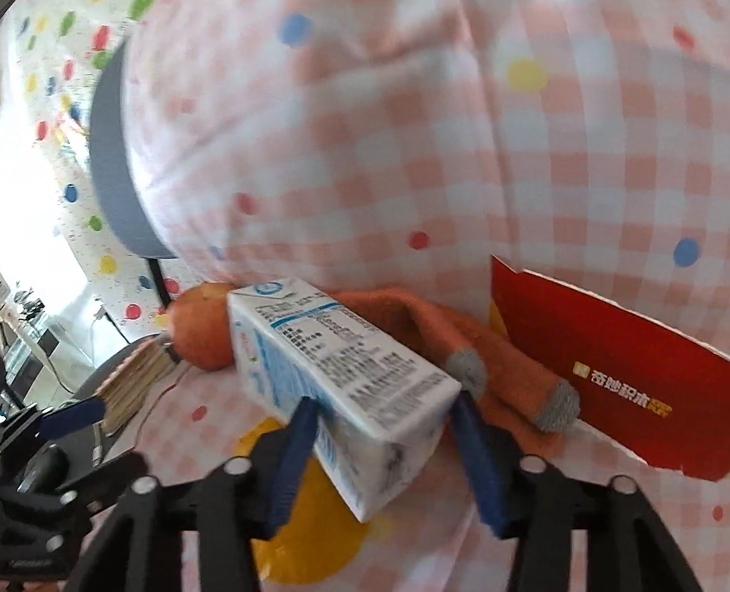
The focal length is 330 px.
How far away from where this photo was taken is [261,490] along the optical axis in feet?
0.221

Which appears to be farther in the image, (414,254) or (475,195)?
(414,254)

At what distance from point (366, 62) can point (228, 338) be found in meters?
0.215

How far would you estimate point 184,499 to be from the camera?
6.4 cm

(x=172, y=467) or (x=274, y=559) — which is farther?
(x=172, y=467)

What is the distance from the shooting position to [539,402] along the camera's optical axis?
0.128 meters

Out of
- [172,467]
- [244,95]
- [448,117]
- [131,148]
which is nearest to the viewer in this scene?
[448,117]

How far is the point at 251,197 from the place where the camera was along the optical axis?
0.165 metres

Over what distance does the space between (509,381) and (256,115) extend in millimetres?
170

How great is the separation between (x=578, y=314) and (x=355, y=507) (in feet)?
0.391

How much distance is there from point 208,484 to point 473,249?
0.136 metres

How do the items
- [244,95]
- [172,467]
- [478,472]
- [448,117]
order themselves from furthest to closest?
[172,467] > [244,95] > [448,117] > [478,472]

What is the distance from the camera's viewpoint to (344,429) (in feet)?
0.321

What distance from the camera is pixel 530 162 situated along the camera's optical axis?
0.345 ft

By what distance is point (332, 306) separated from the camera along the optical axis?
14.3 cm

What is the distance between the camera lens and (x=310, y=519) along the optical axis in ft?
0.418

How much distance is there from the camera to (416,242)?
149 mm

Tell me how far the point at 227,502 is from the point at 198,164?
0.188 metres

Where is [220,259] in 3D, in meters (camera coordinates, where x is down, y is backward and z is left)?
(-0.030, -0.234, 0.111)

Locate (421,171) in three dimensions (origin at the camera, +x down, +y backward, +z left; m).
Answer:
(-0.052, -0.126, -0.022)

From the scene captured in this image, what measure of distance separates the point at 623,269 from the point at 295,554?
0.197 meters

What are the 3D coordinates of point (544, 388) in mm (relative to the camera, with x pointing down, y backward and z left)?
(41, -128, -81)

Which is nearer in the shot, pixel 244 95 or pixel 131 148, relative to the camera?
pixel 244 95
